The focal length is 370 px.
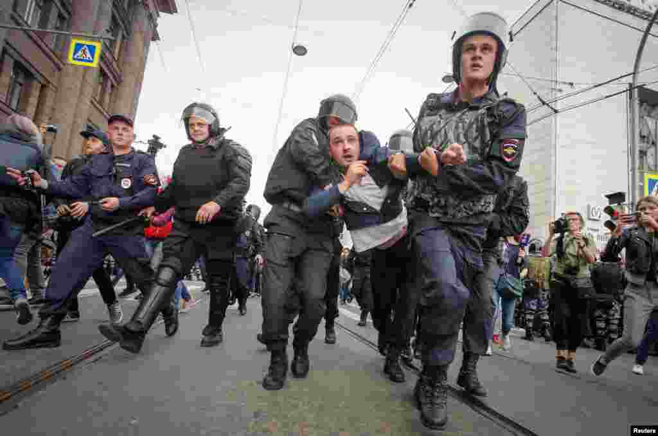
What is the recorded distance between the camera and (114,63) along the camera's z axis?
24.7 metres

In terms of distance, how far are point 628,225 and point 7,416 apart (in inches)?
223

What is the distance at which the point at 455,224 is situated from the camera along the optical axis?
6.98 ft

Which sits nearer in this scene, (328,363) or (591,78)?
(328,363)

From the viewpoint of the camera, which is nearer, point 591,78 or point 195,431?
point 195,431

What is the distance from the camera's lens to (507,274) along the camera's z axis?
226 inches

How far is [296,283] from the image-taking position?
98.3 inches

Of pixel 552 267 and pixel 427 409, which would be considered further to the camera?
pixel 552 267

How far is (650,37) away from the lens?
2191cm

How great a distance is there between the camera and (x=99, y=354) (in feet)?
8.21

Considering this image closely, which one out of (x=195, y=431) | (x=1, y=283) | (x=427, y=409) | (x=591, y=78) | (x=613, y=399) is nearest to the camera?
(x=195, y=431)

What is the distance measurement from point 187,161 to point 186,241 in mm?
689

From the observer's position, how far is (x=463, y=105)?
91.4 inches

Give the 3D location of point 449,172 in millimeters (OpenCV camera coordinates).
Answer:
(640, -244, 1964)

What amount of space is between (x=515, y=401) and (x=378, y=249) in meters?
1.41

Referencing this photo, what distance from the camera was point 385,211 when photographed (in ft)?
7.50

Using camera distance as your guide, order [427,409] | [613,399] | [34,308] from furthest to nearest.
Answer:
[34,308], [613,399], [427,409]

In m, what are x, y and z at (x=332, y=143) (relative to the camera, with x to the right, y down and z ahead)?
(0.02, -0.51, 2.54)

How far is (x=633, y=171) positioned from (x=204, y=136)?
9368 mm

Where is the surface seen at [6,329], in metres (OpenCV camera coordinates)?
(-2.70, 0.94, 3.10)

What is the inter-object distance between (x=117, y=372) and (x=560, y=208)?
19311 millimetres

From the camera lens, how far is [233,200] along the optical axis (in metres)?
3.10

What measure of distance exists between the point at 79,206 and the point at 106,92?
86.2ft
